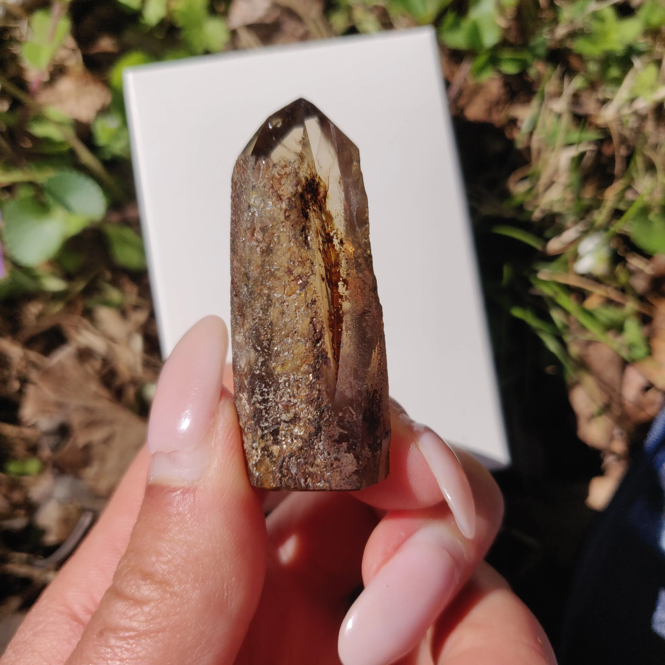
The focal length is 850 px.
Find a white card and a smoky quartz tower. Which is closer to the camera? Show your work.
White card: pixel (397, 187), depth ≈ 17.8 cm
Smoky quartz tower: pixel (305, 309), depth ≈ 12.3 cm
Comparison: 12.3 < 17.8
Answer: smoky quartz tower
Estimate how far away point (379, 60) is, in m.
0.181
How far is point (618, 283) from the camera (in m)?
0.206
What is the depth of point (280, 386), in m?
0.126
